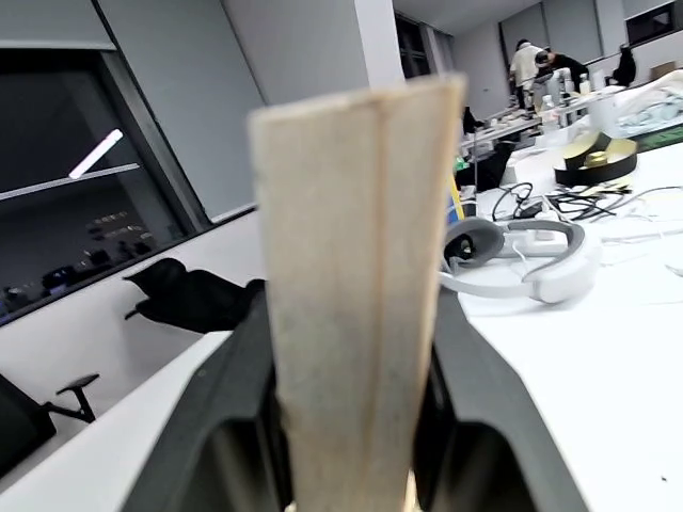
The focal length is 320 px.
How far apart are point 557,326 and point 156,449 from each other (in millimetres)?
491

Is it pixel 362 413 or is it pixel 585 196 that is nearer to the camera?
pixel 362 413

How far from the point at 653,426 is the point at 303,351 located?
1.208ft

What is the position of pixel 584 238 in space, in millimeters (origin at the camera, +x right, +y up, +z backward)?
(338, 46, -465)

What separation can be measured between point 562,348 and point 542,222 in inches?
10.86

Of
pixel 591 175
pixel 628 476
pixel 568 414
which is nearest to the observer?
pixel 628 476

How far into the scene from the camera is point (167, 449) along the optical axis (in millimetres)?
52

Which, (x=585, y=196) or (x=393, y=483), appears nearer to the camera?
(x=393, y=483)

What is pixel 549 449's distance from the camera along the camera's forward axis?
0.166 ft

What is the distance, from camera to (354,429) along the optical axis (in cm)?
6.3

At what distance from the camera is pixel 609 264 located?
51.7cm

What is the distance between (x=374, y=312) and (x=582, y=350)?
43.1 centimetres

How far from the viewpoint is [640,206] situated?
65.8 centimetres

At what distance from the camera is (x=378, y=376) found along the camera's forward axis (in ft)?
0.20

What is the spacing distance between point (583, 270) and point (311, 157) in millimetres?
507

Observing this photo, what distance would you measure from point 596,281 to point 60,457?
3.141 feet

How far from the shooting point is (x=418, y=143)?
0.164ft

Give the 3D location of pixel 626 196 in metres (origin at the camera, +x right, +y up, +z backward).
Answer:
(0.627, 0.165, -0.727)

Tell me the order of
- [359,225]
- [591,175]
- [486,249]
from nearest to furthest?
[359,225]
[486,249]
[591,175]

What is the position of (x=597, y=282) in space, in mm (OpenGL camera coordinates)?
(373, -18, -488)

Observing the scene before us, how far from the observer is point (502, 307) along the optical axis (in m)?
0.52

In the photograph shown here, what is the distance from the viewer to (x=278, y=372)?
6.0 cm
